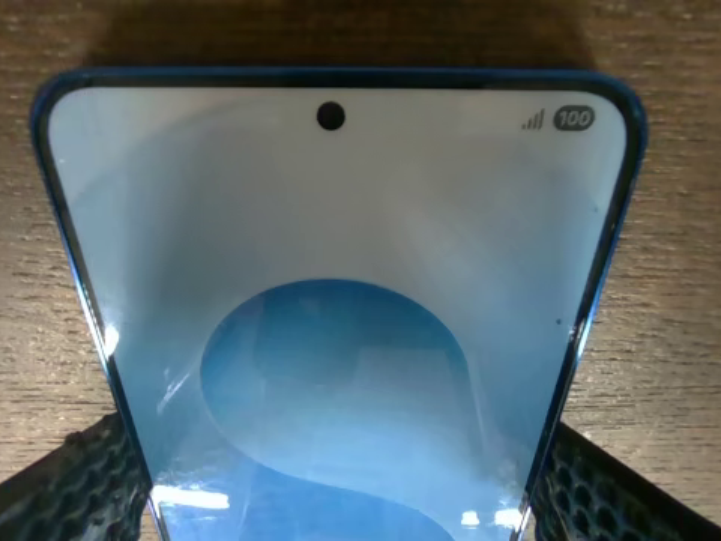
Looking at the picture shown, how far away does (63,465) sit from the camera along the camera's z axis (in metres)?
0.074

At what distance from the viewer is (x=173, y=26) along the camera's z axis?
0.207ft

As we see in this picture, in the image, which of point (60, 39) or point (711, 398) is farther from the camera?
point (711, 398)

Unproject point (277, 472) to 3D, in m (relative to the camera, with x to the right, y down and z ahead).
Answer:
(-0.015, 0.037, 0.088)

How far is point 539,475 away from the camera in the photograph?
3.49 inches

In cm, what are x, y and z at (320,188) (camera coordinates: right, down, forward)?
(-0.5, -1.0, 6.1)

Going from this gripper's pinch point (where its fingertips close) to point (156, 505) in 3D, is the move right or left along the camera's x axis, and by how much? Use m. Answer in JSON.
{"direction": "left", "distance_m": 0.038}

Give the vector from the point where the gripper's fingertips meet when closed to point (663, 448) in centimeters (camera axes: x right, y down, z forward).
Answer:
(6.6, 0.3, 0.7)

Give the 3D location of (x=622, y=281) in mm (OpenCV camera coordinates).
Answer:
(44, 2, 83)

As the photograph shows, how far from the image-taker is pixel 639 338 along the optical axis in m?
0.088

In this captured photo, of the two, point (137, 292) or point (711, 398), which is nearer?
point (137, 292)

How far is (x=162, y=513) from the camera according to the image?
0.098 metres

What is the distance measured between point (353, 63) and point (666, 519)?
0.235 ft

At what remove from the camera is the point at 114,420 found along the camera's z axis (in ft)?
0.298

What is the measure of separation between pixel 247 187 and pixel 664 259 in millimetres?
68

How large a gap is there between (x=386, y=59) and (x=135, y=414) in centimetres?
7.0

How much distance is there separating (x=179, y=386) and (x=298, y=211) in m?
0.038

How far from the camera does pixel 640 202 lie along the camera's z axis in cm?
7.6

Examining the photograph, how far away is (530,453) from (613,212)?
1.79 inches

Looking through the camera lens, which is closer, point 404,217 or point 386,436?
point 404,217

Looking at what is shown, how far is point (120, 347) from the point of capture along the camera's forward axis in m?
0.075

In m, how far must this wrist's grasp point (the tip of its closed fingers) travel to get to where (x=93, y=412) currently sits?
0.051

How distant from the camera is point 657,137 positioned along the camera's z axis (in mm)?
71

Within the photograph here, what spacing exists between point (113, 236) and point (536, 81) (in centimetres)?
5.6
